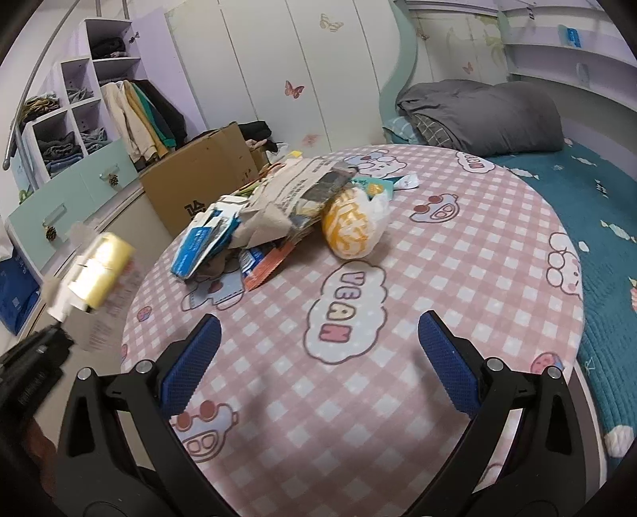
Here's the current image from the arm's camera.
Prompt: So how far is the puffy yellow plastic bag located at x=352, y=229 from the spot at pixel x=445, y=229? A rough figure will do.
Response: about 10 cm

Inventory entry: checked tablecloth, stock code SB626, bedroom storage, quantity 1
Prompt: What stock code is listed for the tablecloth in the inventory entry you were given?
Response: SB626

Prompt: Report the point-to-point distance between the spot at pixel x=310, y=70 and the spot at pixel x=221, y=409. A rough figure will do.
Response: about 160 cm

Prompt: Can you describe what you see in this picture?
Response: I see my gripper's jaws in front of a table with a pink checked cloth, with a pile of packages and a cardboard box on it, a bed with grey bedding to the right, and shelves of folded and hanging clothes to the left.

